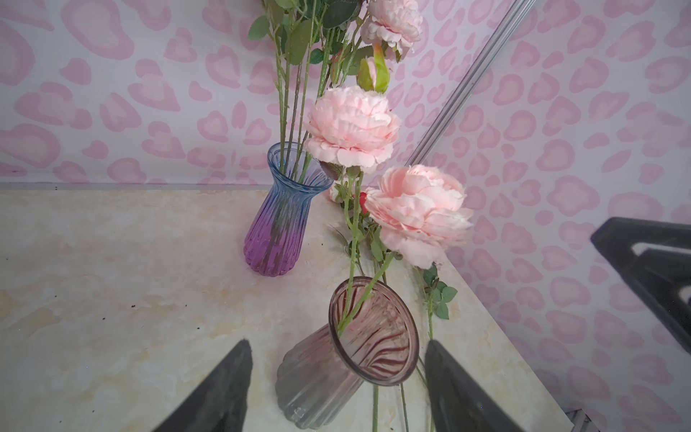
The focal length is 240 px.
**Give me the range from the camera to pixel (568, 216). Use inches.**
Maybe 22.3 in.

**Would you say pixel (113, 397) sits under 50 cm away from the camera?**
yes

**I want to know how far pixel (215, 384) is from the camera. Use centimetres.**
7.1 cm, roughly.

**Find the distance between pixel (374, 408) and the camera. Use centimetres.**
About 38.4 cm from the camera.

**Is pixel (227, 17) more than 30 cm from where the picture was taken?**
yes

